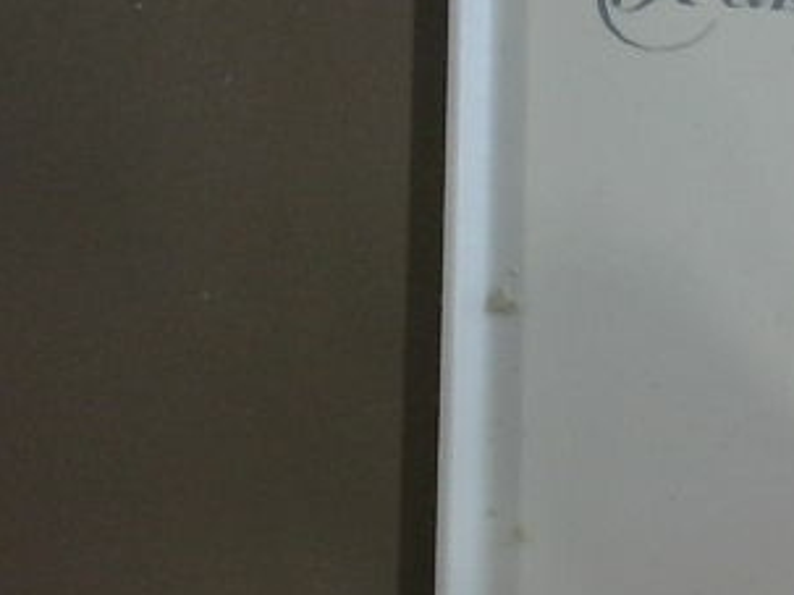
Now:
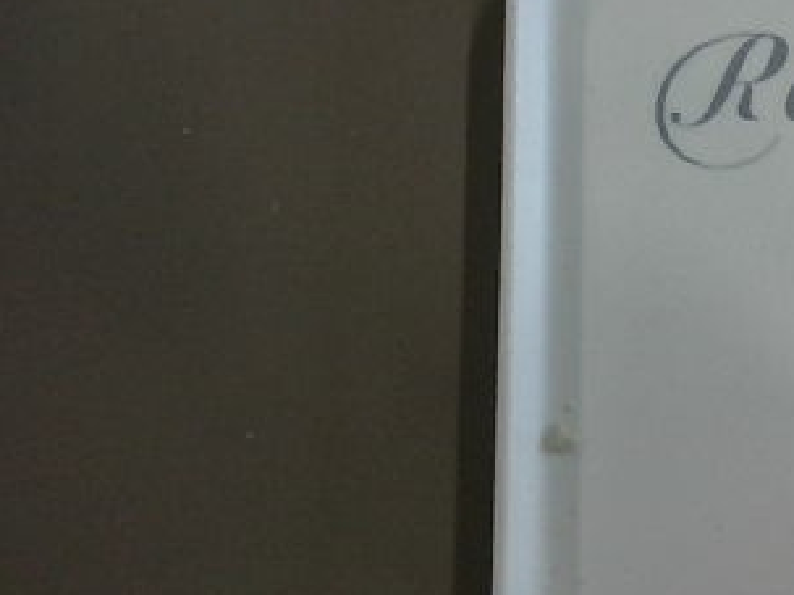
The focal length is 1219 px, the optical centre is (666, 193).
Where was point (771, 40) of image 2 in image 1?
out of view
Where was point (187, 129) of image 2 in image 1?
[138, 7]
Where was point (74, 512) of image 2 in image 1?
[34, 372]
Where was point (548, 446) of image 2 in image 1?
[492, 309]
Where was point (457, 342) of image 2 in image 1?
[405, 214]
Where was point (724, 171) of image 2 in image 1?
[663, 54]
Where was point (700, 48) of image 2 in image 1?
out of view
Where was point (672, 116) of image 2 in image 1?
[613, 1]
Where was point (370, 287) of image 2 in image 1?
[320, 160]
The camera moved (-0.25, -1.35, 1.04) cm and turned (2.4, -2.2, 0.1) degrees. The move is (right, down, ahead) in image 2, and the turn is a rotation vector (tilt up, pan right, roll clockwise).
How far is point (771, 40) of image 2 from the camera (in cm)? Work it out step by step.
Match in image 1: out of view, so can't triangulate
Depth ≈ 24.2 cm
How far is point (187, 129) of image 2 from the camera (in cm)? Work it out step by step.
Match in image 1: (138, 7)
Lens distortion: small
Without the rotation = (138, 7) rotated by (-2.4, 2.2, -0.1) degrees = (195, 62)
Parallax in y = 62 − 129 = -67 px
Pixels from centre = 62 − 193 = -131 px
Depth = (focal length × move down − pixels from centre × move ahead) / parallax = (1219 × (-1.35) − (-131) × 1.04) / (-67) = (-1645.65 − (-136.24)) / (-67) = -1509.41 / (-67) = 22.5 cm
